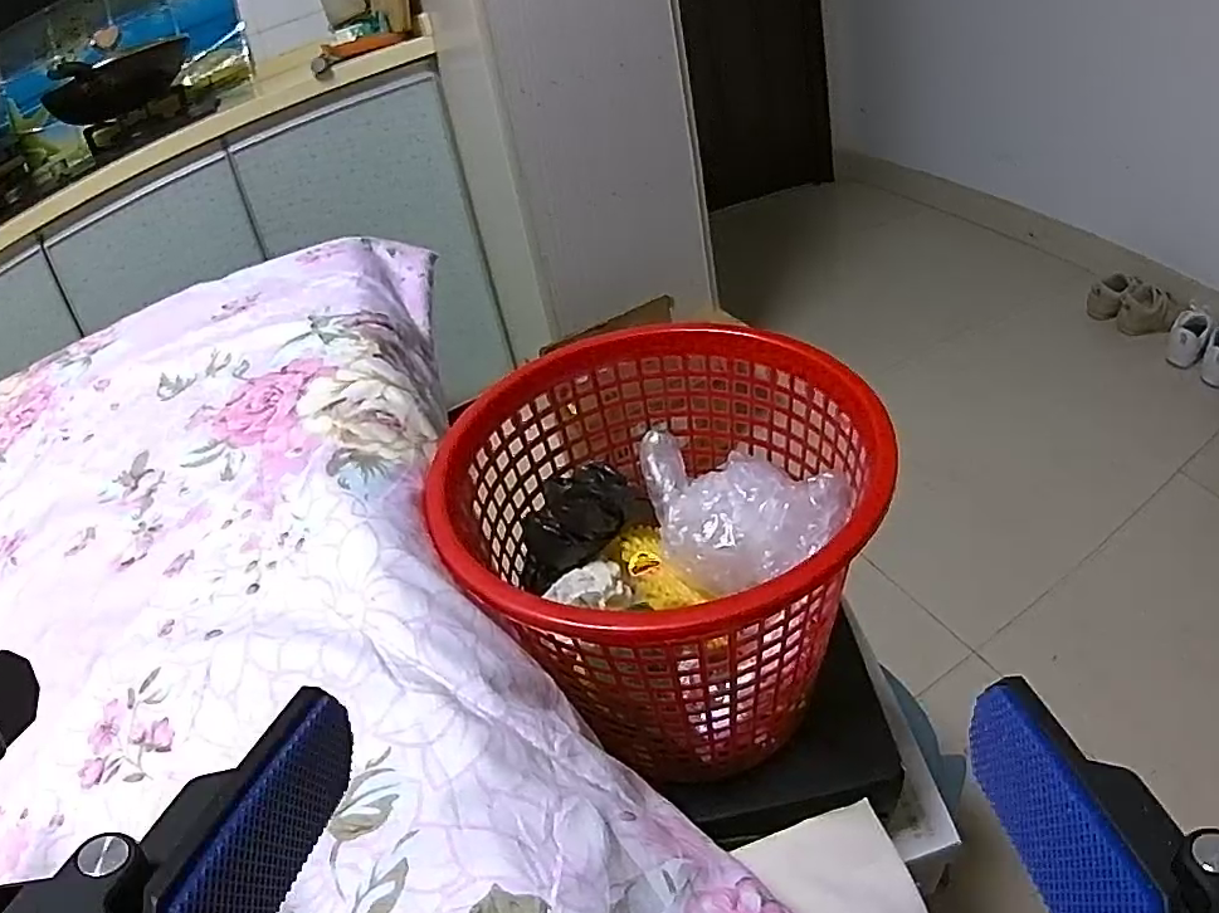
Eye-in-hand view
Q: In the robot's view, is the black crumpled bag at (579, 511) wider than 4 inches?
A: nope
Q: In the image, does the black crumpled bag at (579, 511) appear up or down from the white pillar?
A: down
Q: Which is it for the black crumpled bag at (579, 511) to reach the white pillar: farther from the camera, or closer to it?
A: farther
Q: depth check: moving the white pillar to the yellow wrapper, does it go closer to the camera or farther from it?
A: closer
Q: The white pillar doesn't move. Which direction in the frame, up or down, does the yellow wrapper have to travel to reach it?
A: up
